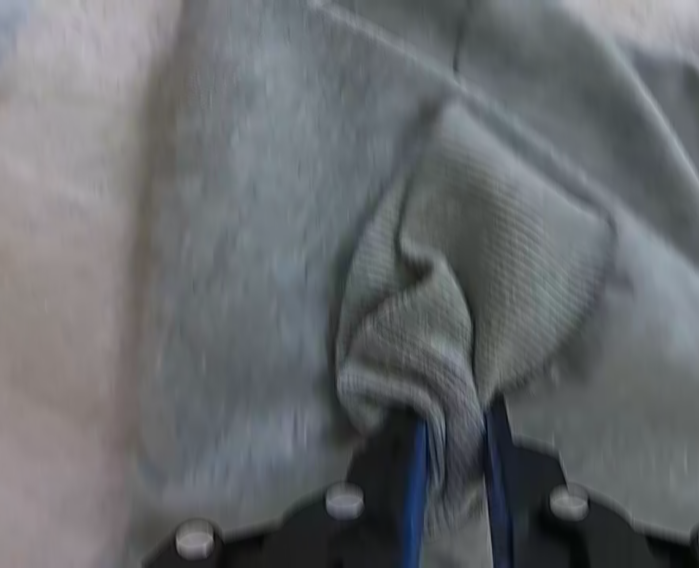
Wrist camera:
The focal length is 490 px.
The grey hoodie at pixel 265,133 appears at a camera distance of 110 millimetres.
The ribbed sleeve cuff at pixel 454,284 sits 106 millimetres from the camera.
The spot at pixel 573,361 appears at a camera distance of 113 millimetres.
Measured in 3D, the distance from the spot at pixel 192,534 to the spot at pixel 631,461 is 112 millimetres.
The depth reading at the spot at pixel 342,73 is 113 millimetres.
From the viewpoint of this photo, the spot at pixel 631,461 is 112 millimetres away.
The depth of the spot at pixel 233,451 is 110 millimetres.
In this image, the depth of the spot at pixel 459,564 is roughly 116 millimetres.
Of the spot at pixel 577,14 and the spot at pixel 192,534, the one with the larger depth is the spot at pixel 577,14.
